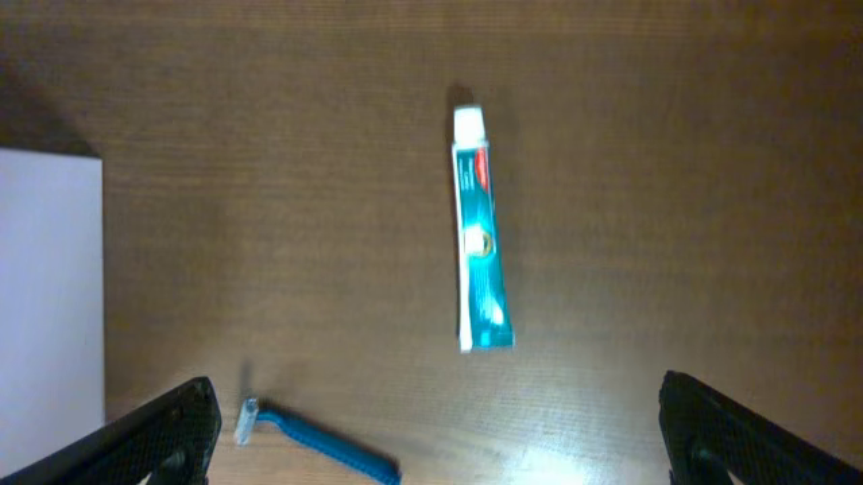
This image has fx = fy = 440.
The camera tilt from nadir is 6 degrees.
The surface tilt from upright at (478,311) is 78 degrees.
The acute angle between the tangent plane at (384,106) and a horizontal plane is 0 degrees.
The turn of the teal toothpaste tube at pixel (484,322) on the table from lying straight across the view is 87 degrees.
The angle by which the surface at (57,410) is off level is 88 degrees.
